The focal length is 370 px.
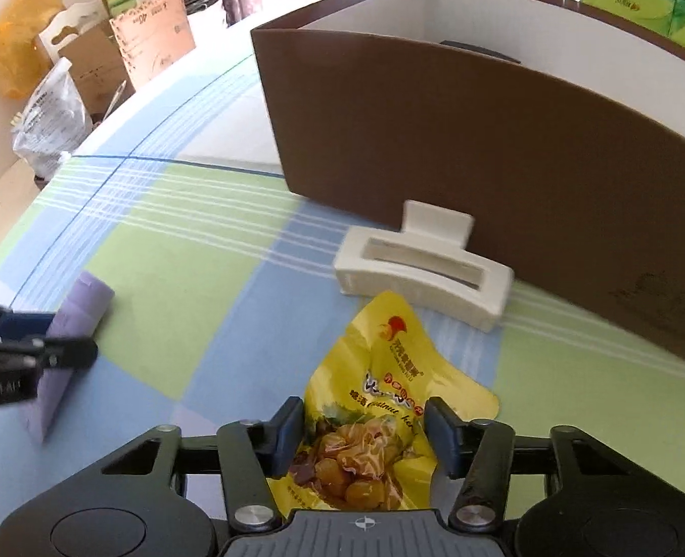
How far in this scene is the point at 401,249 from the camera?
196mm

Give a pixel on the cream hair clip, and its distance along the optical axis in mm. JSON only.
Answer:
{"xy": [424, 276], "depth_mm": 182}

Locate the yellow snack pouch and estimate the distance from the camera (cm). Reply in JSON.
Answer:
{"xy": [371, 431], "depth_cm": 12.2}

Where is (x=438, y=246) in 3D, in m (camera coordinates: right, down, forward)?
(0.050, -0.017, 0.194)

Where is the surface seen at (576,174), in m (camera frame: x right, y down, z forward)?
(0.098, -0.047, 0.135)

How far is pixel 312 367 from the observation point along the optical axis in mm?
190

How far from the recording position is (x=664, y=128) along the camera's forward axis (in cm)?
9.4

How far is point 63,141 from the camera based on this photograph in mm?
856

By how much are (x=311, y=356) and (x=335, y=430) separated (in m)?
0.07

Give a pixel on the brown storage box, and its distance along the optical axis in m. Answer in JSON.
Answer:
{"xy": [517, 178], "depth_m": 0.155}

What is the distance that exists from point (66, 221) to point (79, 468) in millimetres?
246

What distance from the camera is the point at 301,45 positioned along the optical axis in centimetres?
15.9

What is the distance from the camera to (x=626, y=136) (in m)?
0.11

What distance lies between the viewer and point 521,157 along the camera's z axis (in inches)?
5.75

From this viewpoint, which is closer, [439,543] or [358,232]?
[439,543]

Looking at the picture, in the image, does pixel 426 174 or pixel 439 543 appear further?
pixel 426 174

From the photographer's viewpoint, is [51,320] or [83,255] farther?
[83,255]

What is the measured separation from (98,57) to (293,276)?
3.822ft

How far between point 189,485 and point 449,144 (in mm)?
204

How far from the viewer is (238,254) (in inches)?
9.56
